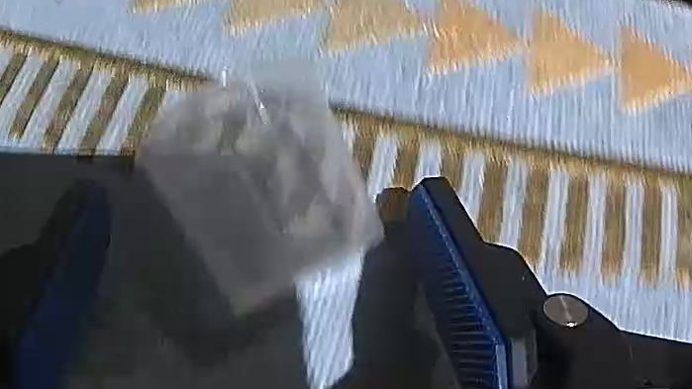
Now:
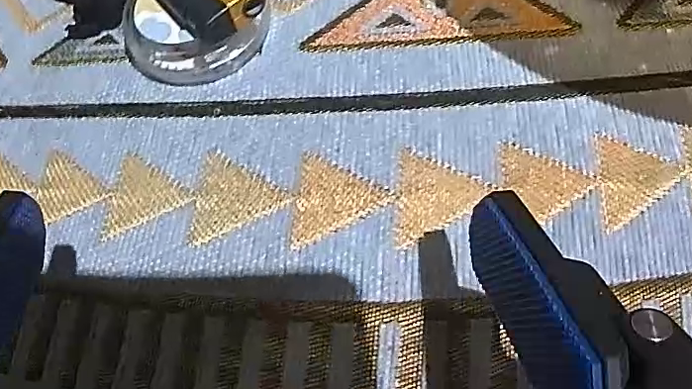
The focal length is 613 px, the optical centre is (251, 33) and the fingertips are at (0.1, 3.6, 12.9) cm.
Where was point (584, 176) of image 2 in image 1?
[686, 72]
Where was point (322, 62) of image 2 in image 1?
out of view
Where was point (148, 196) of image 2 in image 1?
out of view
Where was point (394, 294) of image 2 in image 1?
[521, 133]
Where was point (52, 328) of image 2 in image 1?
[158, 106]
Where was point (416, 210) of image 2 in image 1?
[545, 60]
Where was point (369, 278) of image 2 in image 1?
[500, 113]
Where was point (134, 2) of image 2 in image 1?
out of view
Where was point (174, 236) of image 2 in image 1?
[304, 39]
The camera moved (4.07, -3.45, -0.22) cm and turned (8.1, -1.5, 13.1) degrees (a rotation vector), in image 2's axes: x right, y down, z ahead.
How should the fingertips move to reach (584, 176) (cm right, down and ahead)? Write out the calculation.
Same point in image 1: (686, 72)
Lens distortion: too large to triangulate
Estimated depth ~ 13.6 cm
Right of the camera ~ 8.4 cm
Down from the camera ~ 3.6 cm
From the fingertips = (right, down, depth) - fingertips = (8.4, 3.6, 13.6) - (0.1, 3.6, 12.9) = (8.3, 0.0, 0.7) cm
If I closed now, would that point be between the fingertips? no
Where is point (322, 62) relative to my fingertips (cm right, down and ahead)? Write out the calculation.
Same point in image 1: out of view, so can't triangulate
Estimated depth ~ 18.2 cm
Right of the camera = (x - centre x) * depth / focal length = (322 - 251) * 18.2 / 613 = 2.1 cm
Down from the camera = (y - centre y) * depth / focal length = (62 - 33) * 18.2 / 613 = 0.9 cm
From the fingertips = (right, down, depth) - fingertips = (2.1, 0.9, 18.2) - (0.1, 3.6, 12.9) = (2.0, -2.7, 5.3) cm
If I closed now, would that point be between the fingertips? no
